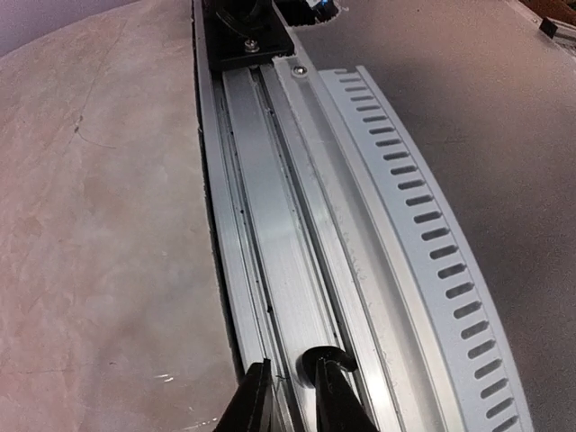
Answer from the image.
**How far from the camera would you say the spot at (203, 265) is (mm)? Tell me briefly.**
Maybe 151 mm.

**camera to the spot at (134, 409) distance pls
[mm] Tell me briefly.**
Looks like 115 mm.

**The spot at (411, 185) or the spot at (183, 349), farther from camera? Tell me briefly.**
The spot at (411, 185) is farther.

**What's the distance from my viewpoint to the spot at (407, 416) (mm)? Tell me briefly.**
About 114 mm from the camera.

